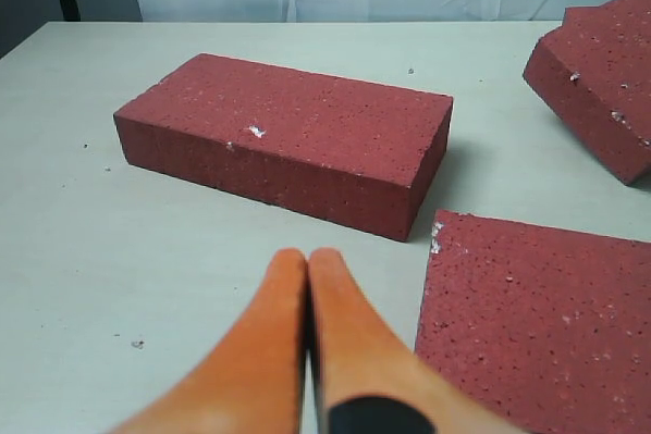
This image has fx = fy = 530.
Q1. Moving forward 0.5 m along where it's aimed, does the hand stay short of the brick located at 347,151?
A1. No.

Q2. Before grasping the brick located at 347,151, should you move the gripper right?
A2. Yes.

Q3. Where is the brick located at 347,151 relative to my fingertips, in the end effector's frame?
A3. 0.030 m to the right / 0.058 m down / 0.238 m forward.

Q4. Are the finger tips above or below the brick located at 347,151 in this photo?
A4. Below.

